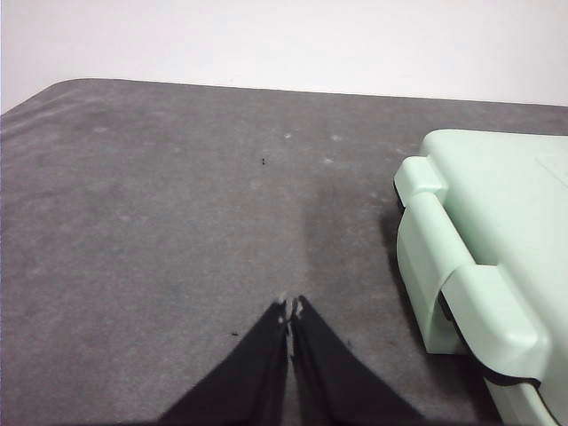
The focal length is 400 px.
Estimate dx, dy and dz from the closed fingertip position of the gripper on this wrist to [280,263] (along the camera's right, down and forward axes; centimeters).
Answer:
(-0.9, 0.9, 19.0)

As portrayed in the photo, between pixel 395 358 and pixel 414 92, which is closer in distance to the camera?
pixel 395 358

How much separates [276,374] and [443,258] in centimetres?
15.3

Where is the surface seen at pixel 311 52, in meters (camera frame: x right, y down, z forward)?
(0.033, -0.260, 0.654)

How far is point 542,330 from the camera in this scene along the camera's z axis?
0.17 meters

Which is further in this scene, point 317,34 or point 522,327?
point 317,34

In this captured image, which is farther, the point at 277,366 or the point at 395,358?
the point at 395,358

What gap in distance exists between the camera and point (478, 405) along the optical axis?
0.22 m

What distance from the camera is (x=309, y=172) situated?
44.2cm

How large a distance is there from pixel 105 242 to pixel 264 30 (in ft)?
1.50

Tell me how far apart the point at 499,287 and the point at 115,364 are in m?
0.21

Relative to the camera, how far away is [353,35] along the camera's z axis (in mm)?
640

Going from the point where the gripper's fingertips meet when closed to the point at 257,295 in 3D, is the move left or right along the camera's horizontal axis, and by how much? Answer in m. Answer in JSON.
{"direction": "left", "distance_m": 0.024}

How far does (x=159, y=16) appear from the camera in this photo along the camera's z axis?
24.61 inches

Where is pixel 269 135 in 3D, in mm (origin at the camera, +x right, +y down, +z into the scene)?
(-28, -101, 522)

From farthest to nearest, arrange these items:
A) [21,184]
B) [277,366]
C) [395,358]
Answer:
[21,184] > [395,358] > [277,366]

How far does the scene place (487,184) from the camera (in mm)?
257

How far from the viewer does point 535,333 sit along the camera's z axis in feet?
0.55

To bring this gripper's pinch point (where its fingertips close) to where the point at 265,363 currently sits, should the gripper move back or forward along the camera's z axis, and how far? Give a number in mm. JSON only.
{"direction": "back", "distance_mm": 41}

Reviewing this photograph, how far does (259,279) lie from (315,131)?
299 mm

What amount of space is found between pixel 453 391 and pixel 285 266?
139mm

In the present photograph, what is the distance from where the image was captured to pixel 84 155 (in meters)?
0.44

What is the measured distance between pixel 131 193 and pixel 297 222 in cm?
16.1

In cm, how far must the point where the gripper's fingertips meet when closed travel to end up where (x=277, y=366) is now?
3.0

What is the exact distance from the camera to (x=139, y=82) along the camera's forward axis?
0.67 meters

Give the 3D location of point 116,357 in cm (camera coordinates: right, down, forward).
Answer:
(-10.1, 8.3, 23.5)

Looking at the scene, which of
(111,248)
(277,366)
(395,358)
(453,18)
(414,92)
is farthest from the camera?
(414,92)
